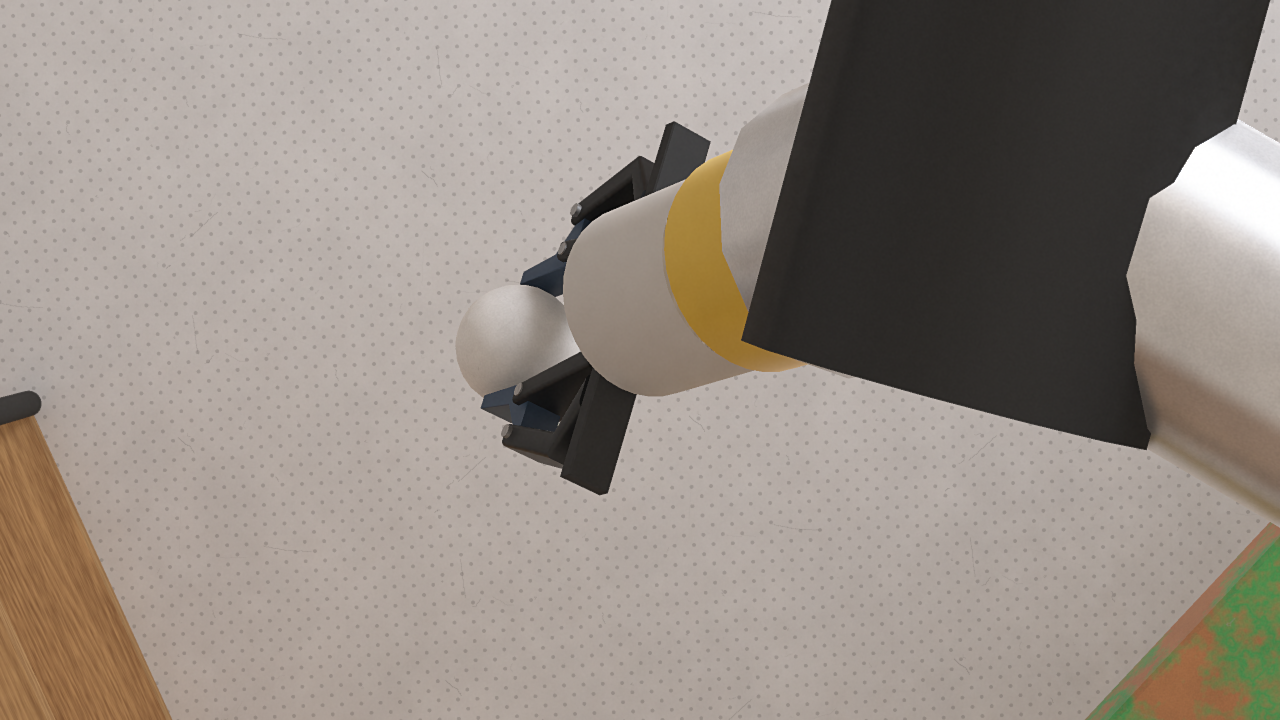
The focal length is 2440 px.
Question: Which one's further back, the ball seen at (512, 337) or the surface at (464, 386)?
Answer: The surface at (464, 386).

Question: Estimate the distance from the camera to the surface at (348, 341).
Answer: ~5.7 feet.

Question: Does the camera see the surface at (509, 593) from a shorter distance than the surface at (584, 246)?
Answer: Nope.

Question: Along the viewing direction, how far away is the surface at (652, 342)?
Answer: ~2.4 feet.

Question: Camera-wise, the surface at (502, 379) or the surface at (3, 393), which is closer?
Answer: The surface at (502, 379).

